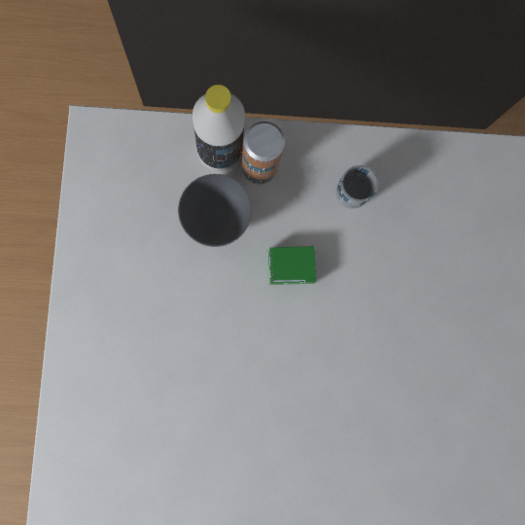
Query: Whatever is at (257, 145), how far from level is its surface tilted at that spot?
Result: 0 deg
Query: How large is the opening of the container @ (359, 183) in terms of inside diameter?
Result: 4.7 cm
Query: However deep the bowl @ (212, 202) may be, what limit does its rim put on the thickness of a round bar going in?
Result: 10.0 cm
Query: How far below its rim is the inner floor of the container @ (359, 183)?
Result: 5.0 cm
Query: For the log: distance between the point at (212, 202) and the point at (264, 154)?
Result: 15.2 cm
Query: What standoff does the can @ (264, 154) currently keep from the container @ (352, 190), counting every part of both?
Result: 8.9 cm
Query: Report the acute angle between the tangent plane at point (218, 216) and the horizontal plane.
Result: 0 deg
